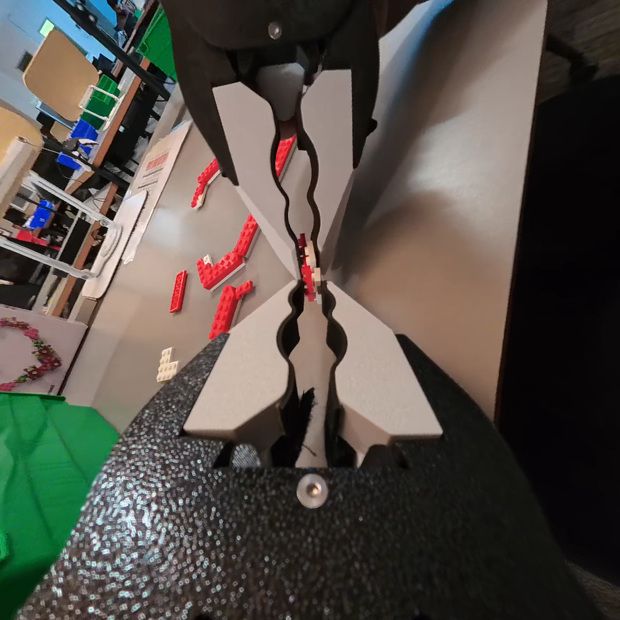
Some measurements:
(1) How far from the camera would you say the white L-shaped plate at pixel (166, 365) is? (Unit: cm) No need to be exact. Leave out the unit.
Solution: 25
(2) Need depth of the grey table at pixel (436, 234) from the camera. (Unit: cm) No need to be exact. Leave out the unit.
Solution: 14
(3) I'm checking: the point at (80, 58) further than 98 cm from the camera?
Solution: Yes.
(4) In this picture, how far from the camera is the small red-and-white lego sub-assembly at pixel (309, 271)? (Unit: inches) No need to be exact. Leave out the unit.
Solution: 6
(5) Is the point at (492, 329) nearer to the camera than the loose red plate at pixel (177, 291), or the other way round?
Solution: point at (492, 329)
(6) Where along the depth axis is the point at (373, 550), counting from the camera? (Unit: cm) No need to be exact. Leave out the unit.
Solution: 4
